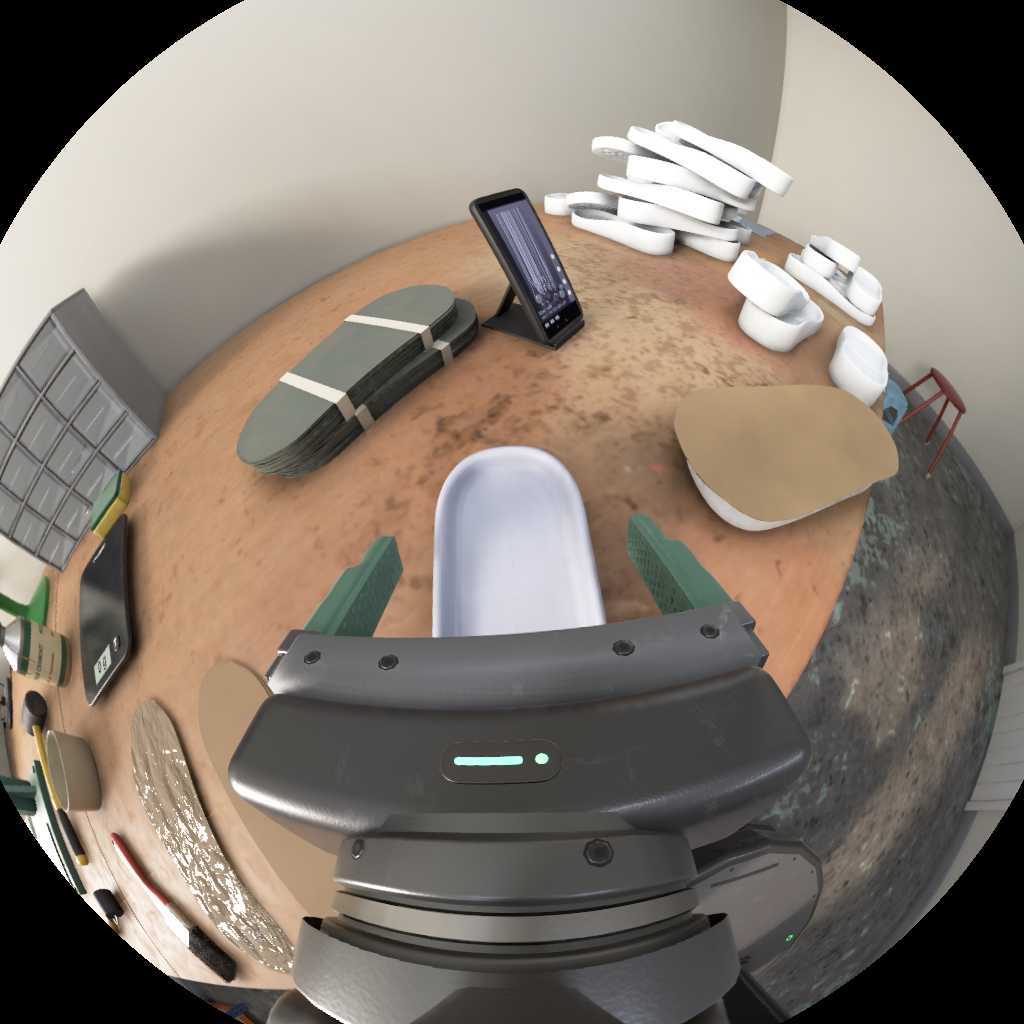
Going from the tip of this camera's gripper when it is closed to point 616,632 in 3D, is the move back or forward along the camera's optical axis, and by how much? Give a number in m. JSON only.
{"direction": "back", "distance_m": 0.092}

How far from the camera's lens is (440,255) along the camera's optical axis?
1.585 feet

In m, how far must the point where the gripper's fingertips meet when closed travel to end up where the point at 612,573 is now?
0.081

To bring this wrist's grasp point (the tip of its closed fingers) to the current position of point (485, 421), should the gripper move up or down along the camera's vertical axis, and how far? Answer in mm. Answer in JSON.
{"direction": "up", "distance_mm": 89}

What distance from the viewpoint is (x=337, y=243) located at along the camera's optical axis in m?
0.486

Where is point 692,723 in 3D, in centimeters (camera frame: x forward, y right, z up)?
(4.5, 3.0, -3.5)

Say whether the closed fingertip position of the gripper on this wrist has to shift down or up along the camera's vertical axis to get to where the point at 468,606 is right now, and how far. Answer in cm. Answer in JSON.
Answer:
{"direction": "down", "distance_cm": 3.4}

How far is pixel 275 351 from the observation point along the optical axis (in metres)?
0.387

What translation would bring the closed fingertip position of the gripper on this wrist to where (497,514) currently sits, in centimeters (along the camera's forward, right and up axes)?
(3.5, -0.8, 1.4)

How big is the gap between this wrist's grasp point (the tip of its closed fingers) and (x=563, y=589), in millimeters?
39

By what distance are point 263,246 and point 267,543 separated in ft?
1.939

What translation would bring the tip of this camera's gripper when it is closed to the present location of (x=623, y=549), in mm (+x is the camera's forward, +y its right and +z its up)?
(53, 72, -9)

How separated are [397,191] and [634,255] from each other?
1.623 ft

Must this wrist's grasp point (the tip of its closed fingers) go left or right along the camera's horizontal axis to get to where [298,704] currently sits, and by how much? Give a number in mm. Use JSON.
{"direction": "left", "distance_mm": 44}

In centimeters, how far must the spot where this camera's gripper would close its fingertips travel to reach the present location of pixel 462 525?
4.4

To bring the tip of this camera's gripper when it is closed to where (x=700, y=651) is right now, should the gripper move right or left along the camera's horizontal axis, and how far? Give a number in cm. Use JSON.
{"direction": "right", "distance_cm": 3.9}

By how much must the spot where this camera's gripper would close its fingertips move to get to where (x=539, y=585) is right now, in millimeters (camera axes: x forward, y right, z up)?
(15, 14, -23)

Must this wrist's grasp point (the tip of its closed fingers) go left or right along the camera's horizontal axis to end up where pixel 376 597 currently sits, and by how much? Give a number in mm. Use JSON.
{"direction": "left", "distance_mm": 55}

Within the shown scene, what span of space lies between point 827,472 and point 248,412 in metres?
0.586

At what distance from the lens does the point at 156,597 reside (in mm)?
217
